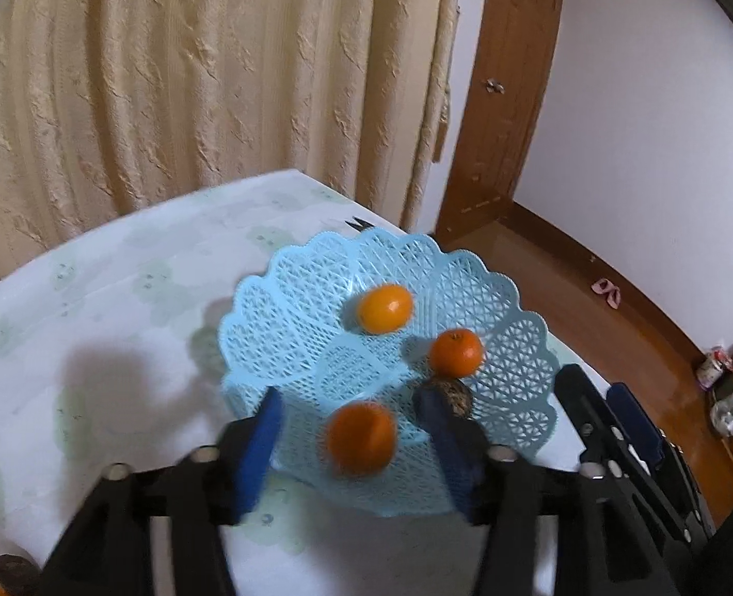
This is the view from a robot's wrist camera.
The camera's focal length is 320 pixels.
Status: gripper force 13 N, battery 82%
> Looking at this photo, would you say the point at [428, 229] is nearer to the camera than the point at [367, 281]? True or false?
False.
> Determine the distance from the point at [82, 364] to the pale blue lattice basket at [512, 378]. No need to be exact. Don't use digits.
Thirty-four centimetres.
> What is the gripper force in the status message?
13 N
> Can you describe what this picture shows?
A robot gripper is above a light blue lattice basket holding a few orange and yellow-orange fruits and a dark round item, on a table with a pale patterned cover, with a curtain and a door behind.
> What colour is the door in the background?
Brown
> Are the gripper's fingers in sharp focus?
No, the gripper's fingers look blurry.
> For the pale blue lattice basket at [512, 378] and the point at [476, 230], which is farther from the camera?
The point at [476, 230].
